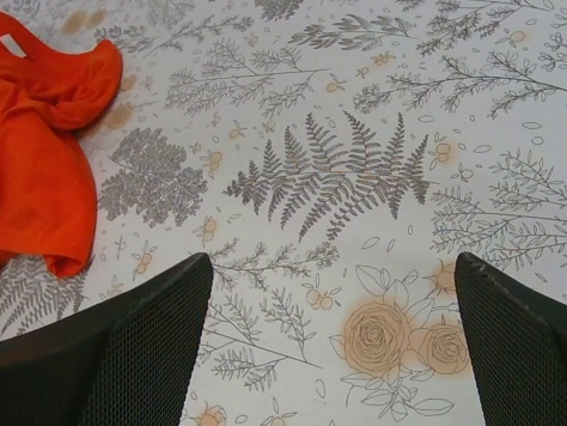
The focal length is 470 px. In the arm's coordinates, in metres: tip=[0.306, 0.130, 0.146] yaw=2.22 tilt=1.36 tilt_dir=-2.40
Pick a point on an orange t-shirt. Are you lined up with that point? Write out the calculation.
Orange t-shirt: at (23, 182)
Spot straight below the gripper: (428, 337)
Gap right in the picture ≈ -0.325 m
Gap up in the picture ≈ 0.140 m
Picture right, in the arm's axes = (cos(yaw), sin(yaw)) = (cos(2.22), sin(2.22)) = (-0.605, 0.797)
Picture up, in the arm's axes = (-sin(yaw), cos(yaw)) = (-0.797, -0.605)
Move = gap right × picture right + gap up × picture up = -0.325 × (-0.605, 0.797) + 0.140 × (-0.797, -0.605) = (0.085, -0.344) m
Goal = tip + move = (0.306, 0.130) + (0.085, -0.344) = (0.391, -0.214) m
Distance to move = √(0.085² + (-0.344)²) = 0.354 m
Lined up (within 0.02 m)? 0.354 ≥ 0.02, so no
